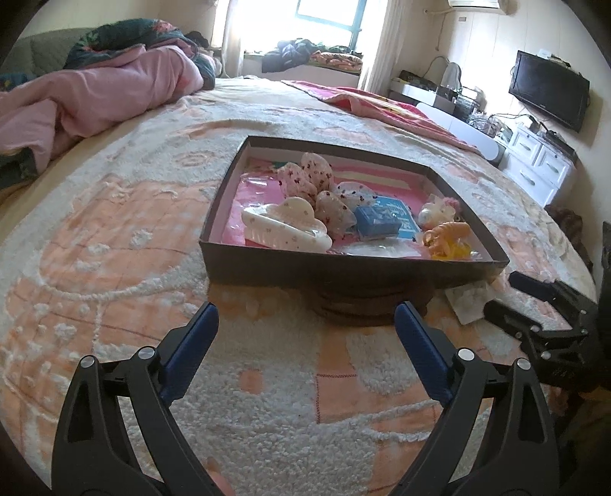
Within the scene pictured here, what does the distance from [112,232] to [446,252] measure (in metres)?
0.338

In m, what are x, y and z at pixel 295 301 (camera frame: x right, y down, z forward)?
(-0.007, 0.041, 0.163)

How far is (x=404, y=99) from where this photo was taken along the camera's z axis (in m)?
2.205

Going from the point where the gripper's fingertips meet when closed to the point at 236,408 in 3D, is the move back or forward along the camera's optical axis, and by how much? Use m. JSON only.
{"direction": "back", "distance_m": 0.032}

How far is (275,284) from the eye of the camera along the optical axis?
0.167 metres

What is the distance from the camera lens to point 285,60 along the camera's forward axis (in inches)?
79.68

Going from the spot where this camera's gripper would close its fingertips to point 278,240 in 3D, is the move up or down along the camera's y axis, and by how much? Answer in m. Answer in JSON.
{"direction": "up", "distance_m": 0.037}

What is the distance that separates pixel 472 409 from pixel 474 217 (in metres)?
0.285

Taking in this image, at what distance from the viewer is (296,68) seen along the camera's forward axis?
211.8 cm

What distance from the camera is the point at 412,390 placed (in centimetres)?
11.8

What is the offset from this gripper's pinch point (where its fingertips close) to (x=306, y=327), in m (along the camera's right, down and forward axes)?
(0.001, 0.020, 0.017)

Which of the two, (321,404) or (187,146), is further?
(187,146)

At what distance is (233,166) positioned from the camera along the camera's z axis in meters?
0.241

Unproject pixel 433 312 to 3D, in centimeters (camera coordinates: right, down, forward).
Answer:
(10.7, 5.8, 17.0)

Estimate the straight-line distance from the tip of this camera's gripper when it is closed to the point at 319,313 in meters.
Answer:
0.031

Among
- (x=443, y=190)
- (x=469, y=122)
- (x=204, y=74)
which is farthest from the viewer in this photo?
(x=469, y=122)

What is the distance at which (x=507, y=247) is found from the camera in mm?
282

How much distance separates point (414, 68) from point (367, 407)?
3.417 metres

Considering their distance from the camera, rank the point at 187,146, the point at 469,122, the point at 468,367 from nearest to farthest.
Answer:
the point at 468,367, the point at 187,146, the point at 469,122

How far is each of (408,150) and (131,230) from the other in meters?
0.600

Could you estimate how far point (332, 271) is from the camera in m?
0.158

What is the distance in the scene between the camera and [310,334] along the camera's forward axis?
144 millimetres

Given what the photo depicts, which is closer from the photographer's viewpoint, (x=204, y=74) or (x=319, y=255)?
(x=319, y=255)

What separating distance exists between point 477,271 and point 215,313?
22.1cm

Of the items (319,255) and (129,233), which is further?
(129,233)

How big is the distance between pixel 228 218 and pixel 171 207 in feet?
0.229

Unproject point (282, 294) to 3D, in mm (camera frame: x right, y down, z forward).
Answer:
(-16, 37, 166)
